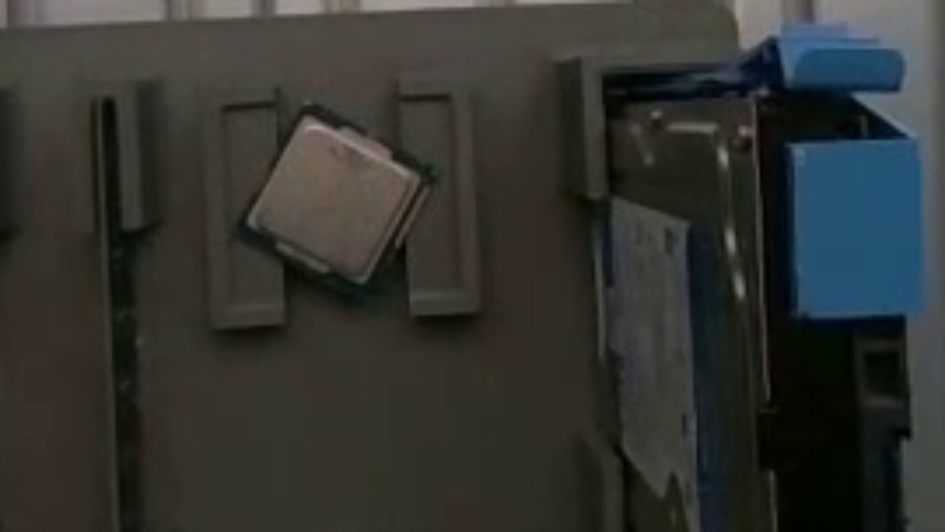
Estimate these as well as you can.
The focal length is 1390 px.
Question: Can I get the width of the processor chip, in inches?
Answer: 1.4

